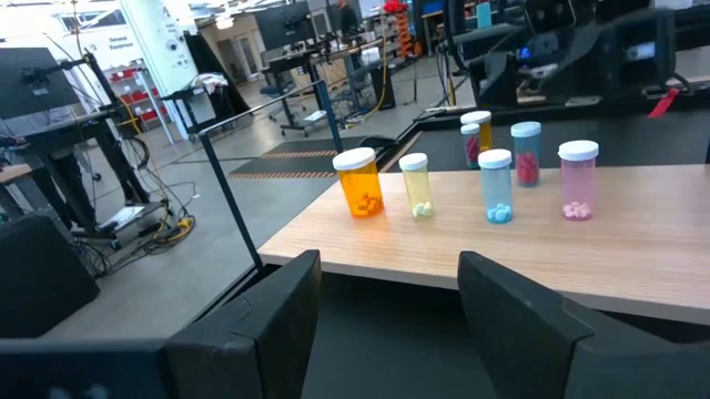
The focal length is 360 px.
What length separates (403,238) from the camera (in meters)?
0.329

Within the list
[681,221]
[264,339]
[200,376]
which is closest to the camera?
[200,376]

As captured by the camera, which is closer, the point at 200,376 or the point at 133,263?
the point at 200,376

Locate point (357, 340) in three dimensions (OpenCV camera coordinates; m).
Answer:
(0.000, 0.112, 0.291)

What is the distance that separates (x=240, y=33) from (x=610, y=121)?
3909 mm

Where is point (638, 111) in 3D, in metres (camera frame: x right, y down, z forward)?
(0.431, -0.141, 0.546)

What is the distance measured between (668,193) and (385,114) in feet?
10.162

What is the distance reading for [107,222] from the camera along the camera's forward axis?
2387mm

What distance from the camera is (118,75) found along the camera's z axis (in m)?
3.186

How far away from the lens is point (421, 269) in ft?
0.943

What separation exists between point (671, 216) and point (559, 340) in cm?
29.2

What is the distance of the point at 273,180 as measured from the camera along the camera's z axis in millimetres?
2605

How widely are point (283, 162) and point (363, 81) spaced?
1.241m

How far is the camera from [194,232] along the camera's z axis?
2197mm

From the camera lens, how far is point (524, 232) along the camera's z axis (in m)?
0.294

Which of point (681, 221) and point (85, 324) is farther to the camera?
point (85, 324)

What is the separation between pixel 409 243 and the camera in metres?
0.320

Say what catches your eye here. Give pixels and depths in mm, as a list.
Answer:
- orange bottle (357, 183): 377 mm
